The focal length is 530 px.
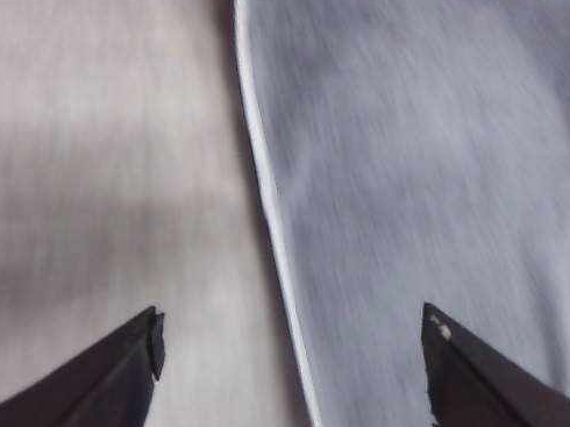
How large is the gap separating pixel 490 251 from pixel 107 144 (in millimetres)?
181

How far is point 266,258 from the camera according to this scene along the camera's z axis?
19.0cm

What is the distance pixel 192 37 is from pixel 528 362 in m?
0.214

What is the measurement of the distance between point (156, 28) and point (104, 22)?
0.056 ft

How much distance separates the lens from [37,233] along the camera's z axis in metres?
0.153

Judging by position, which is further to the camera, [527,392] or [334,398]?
[334,398]

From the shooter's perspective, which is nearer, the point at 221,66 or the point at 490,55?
the point at 221,66

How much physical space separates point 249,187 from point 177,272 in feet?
0.132

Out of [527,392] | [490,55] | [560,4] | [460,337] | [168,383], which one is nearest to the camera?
[527,392]

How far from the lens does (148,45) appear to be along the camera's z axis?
177 mm

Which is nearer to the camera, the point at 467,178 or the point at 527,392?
the point at 527,392

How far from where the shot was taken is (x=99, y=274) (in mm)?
160

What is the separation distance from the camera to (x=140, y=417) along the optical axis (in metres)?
0.110

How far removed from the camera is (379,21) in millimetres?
235

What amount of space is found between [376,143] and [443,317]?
0.385 ft

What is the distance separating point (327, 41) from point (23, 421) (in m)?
0.182

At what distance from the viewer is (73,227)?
0.518ft

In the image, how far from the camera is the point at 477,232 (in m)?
0.251

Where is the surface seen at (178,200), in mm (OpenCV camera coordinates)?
(-35, -4, 176)

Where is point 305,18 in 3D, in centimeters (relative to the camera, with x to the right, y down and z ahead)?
(0.8, -8.0, 21.3)

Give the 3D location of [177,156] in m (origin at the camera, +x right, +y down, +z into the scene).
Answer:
(-0.036, -0.019, 0.177)

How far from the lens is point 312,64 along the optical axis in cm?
21.2

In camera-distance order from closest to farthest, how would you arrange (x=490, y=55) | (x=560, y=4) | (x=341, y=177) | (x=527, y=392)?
(x=527, y=392) → (x=341, y=177) → (x=490, y=55) → (x=560, y=4)
